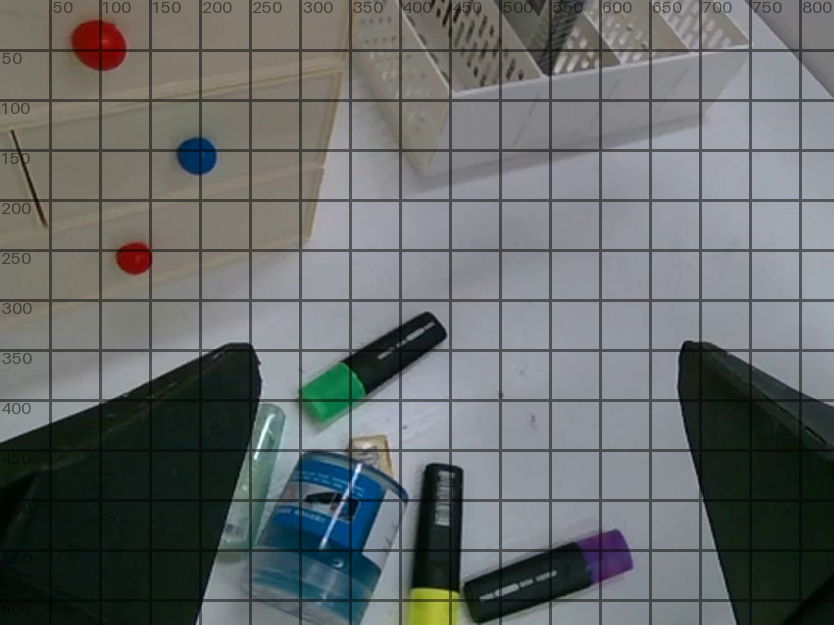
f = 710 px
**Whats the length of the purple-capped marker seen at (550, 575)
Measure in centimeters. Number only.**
10.5

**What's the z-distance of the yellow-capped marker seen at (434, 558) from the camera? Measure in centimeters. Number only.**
39.5

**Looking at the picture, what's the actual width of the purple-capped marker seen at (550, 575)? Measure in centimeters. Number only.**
2.6

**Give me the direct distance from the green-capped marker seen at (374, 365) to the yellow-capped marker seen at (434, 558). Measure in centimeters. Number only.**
12.1

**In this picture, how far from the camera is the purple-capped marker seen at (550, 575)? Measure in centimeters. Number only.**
41.0

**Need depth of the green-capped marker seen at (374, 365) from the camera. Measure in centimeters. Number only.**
44.3

